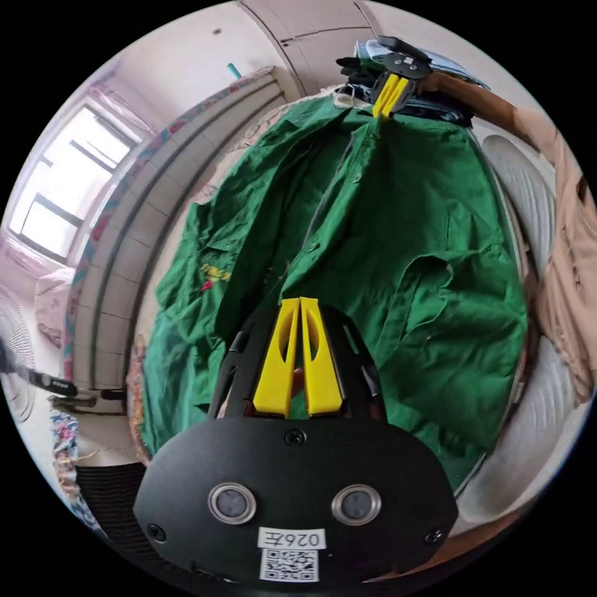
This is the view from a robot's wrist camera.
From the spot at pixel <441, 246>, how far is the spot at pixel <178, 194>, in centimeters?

168.1 centimeters.

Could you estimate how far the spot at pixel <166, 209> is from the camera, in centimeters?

100.2 centimeters.

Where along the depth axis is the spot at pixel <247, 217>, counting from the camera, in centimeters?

41.8 centimeters.

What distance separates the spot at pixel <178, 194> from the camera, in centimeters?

104.6 centimeters.

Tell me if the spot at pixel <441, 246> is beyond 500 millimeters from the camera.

No.

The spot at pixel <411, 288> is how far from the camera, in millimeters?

226 millimeters.

